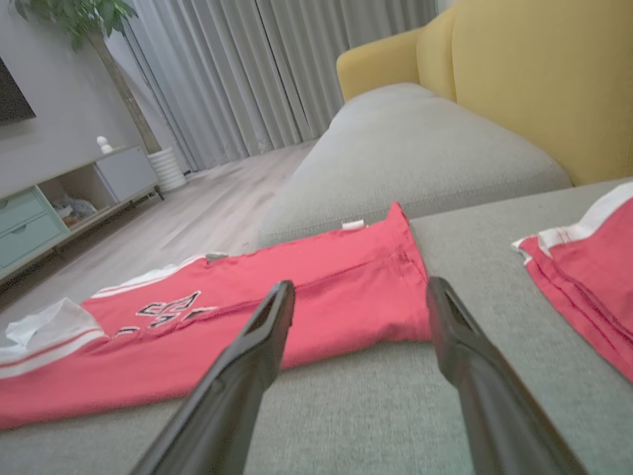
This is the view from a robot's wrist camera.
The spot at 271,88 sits 3.4 m from the camera.
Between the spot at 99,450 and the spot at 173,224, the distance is 2.1 m.
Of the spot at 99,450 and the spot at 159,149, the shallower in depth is the spot at 99,450.
